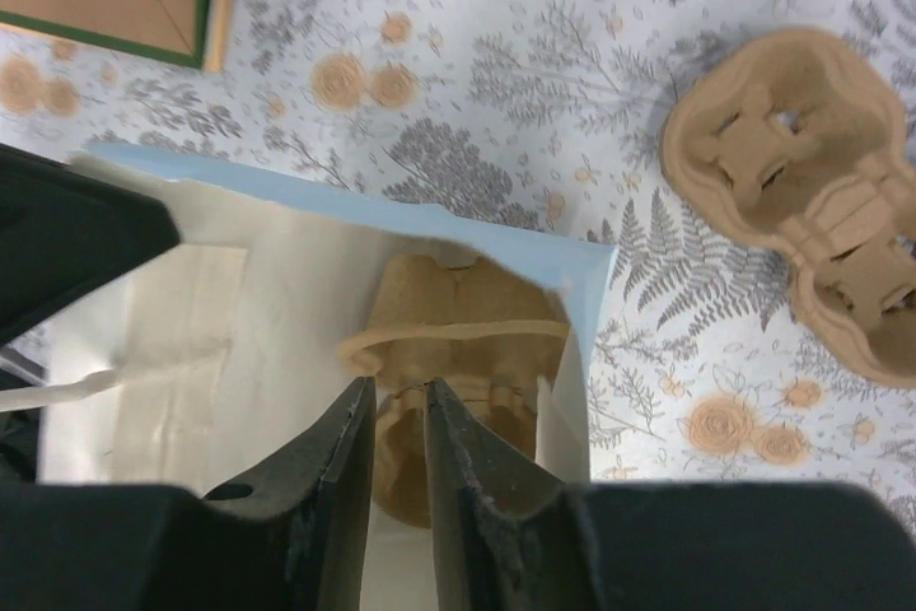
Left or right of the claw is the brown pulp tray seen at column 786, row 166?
Right
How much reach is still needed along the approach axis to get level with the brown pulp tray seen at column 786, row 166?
0.203 m
